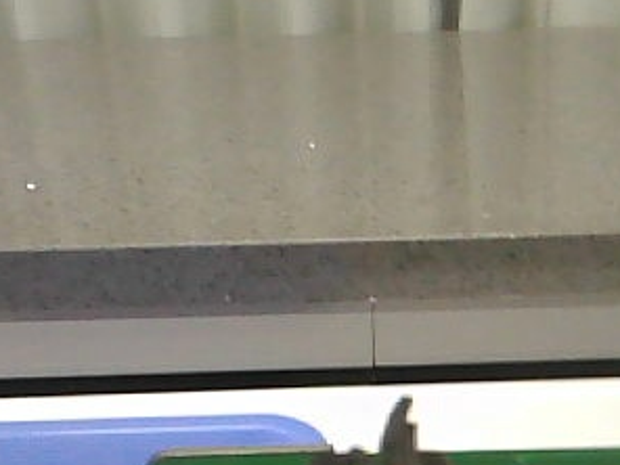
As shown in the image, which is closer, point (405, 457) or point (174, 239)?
point (405, 457)

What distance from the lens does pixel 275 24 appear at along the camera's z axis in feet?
3.832

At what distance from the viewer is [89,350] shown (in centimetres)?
63.4

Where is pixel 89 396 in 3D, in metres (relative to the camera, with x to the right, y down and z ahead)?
(-0.135, 0.101, 0.635)

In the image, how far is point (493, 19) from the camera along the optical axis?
3.792 ft

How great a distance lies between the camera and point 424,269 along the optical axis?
0.596m

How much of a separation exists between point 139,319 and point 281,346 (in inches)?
3.42

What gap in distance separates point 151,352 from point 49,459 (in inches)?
4.57

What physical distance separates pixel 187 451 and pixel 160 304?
0.186m

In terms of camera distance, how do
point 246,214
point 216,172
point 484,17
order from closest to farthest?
point 246,214 < point 216,172 < point 484,17

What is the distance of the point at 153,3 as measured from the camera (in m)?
1.162

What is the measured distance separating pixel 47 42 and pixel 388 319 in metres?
0.695

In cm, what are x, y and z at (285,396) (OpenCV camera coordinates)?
(-1.5, 10.0, 61.9)

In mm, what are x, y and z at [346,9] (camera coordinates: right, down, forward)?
(42, -248, 1160)

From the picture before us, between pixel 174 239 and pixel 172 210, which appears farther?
pixel 172 210

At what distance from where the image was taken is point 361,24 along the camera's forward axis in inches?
46.04

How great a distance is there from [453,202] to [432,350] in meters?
0.094

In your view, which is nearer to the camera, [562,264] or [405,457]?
[405,457]

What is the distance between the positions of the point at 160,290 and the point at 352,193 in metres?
0.141

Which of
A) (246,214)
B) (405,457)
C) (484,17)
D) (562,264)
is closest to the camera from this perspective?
(405,457)

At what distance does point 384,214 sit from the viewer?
625mm

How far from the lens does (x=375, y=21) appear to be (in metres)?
1.165

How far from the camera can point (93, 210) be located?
65.8 centimetres
